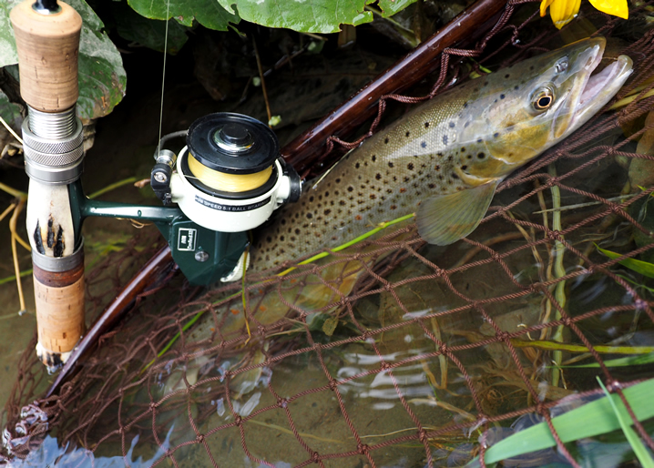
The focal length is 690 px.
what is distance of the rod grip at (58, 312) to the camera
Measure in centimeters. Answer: 37.8
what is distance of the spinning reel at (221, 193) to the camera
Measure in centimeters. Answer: 33.1
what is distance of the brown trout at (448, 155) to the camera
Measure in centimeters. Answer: 38.5
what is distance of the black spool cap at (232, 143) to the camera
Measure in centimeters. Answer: 32.6
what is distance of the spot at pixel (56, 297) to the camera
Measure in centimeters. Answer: 37.1
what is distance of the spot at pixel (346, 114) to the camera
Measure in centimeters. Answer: 38.6
